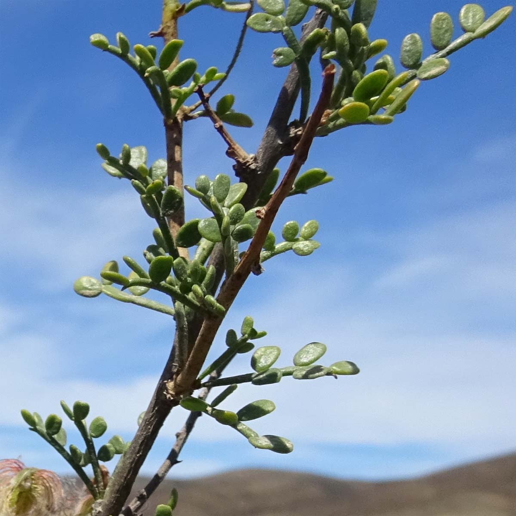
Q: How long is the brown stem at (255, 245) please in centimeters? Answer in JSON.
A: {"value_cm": 6.1}
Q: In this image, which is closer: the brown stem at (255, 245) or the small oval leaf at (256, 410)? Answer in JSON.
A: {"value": "brown stem"}
